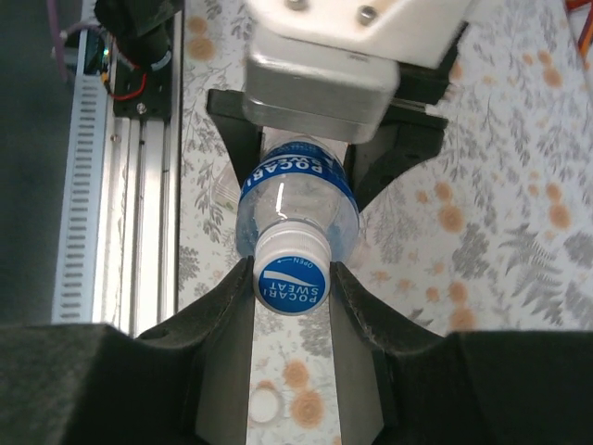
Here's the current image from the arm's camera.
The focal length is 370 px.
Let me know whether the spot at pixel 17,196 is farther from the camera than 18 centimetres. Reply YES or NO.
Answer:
YES
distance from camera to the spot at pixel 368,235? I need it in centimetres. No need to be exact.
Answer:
~50 centimetres
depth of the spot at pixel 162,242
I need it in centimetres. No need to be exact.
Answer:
~44 centimetres
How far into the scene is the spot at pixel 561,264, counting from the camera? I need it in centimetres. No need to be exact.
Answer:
~55 centimetres
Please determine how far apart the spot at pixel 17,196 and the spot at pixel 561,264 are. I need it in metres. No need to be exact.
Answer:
~0.75 metres
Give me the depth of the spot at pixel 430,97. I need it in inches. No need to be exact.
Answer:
~4 inches
